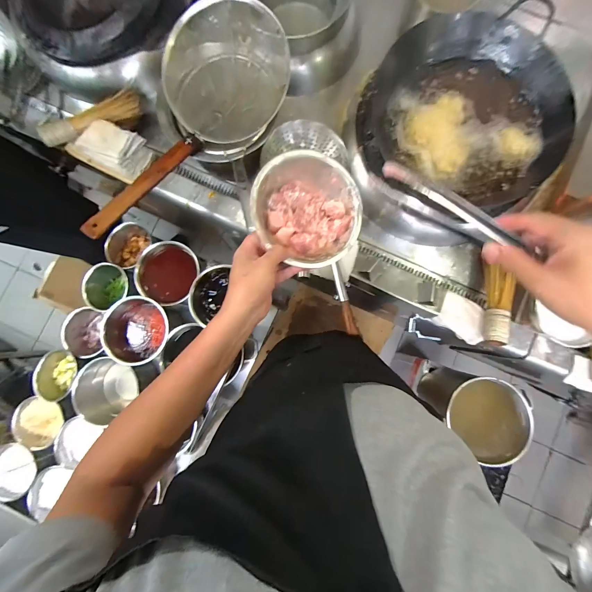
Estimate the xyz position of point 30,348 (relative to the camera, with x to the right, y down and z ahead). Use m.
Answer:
(-1.397, 0.278, 1.454)

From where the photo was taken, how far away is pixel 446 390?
37.64 inches

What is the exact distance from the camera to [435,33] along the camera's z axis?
58.7 cm

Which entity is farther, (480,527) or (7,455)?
(7,455)

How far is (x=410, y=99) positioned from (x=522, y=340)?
0.65 m

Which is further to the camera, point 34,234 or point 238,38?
point 34,234

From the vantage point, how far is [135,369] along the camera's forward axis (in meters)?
0.65

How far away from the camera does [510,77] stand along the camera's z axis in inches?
25.40

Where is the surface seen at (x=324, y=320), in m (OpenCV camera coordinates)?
(0.159, 0.138, 1.557)

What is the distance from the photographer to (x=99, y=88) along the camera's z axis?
2.722 ft

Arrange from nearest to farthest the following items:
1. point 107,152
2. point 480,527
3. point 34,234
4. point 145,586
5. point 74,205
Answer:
point 145,586 < point 480,527 < point 107,152 < point 34,234 < point 74,205

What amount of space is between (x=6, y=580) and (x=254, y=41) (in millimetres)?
916

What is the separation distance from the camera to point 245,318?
1.150 feet

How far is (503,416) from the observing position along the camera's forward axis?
846 millimetres

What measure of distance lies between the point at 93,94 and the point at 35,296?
114.4 cm

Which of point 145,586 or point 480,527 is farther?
point 480,527

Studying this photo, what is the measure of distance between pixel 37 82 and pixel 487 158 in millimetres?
1239

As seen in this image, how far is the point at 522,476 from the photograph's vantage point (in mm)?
1392

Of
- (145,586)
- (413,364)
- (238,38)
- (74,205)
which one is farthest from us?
(413,364)

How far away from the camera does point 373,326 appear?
1479 millimetres

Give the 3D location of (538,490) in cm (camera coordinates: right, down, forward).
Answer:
(116.9, 94.1, 133.7)

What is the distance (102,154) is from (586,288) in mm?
946

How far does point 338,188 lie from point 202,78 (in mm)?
490
